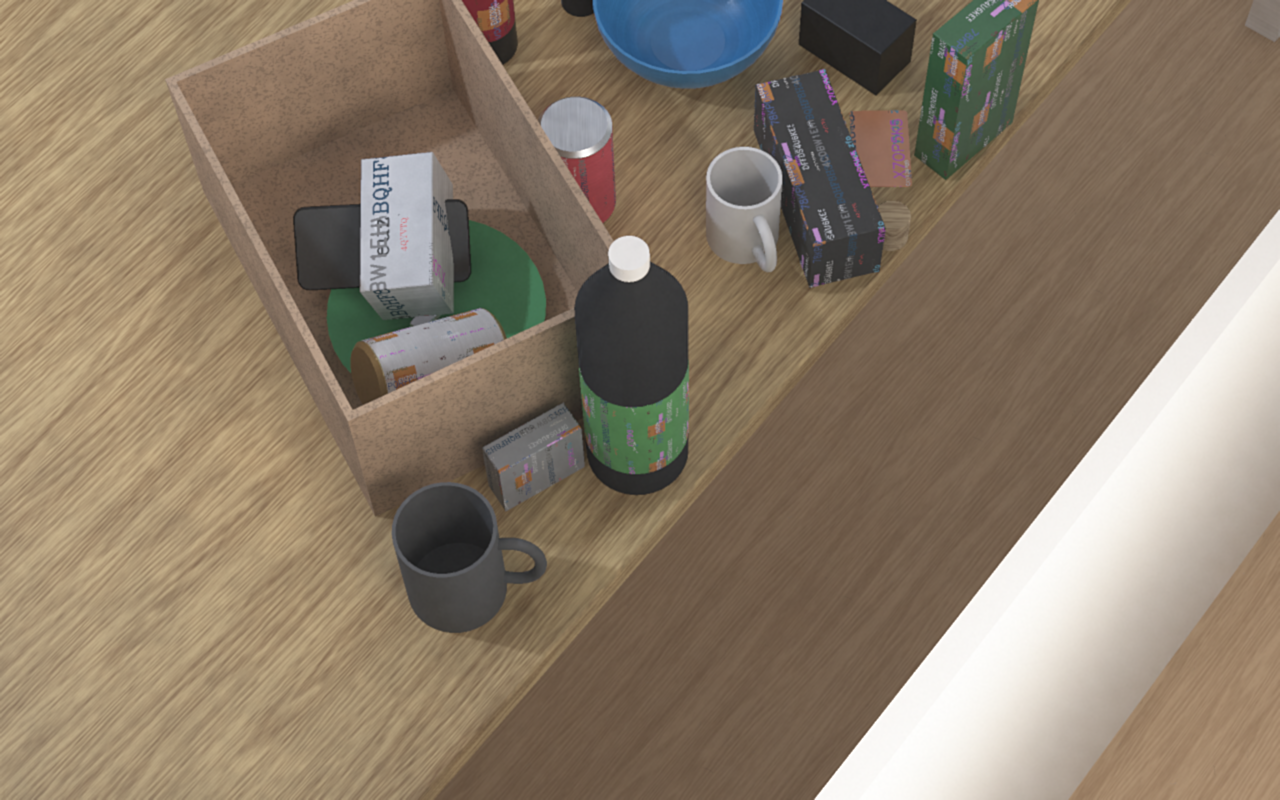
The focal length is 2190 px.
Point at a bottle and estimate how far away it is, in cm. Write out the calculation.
Location: (634, 370)
Opposite edges: (579, 365), (688, 365)
Size in pixels = 688 - 579 = 109 px
Real size ~ 8.5 cm
Depth = focal length * real size / size in pixels = 2190 * 8.5 / 109 = 170.8 cm
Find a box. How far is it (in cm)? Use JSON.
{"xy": [973, 81], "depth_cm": 189.8}
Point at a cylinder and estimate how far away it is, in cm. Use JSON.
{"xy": [895, 224], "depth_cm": 194.8}
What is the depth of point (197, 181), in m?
2.027
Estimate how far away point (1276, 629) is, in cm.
278.5
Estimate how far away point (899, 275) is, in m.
3.054
